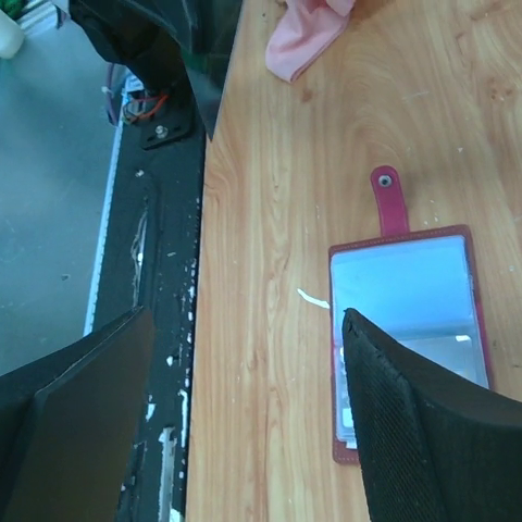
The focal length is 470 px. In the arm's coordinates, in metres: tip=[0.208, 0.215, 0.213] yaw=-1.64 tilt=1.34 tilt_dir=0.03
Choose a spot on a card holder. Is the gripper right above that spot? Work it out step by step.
Card holder: at (405, 272)
Spot straight below the gripper: (376, 407)
Offset right in the picture ~ 0.032 m
Offset up in the picture ~ 0.087 m
Picture right, in the arm's axes = (cos(yaw), sin(yaw)) = (cos(-1.64), sin(-1.64)) = (-0.069, -0.998)
Picture up, in the arm's axes = (-sin(yaw), cos(yaw)) = (0.998, -0.069)
Move = offset right * picture right + offset up * picture up = 0.032 * (-0.069, -0.998) + 0.087 * (0.998, -0.069) = (0.085, -0.038) m
Target = tip + move = (0.208, 0.215) + (0.085, -0.038) = (0.293, 0.177) m
Distance to move = sqrt(0.085**2 + (-0.038)**2) = 0.093 m
Lined up (within 0.02 m)? 0.093 >= 0.02, so no
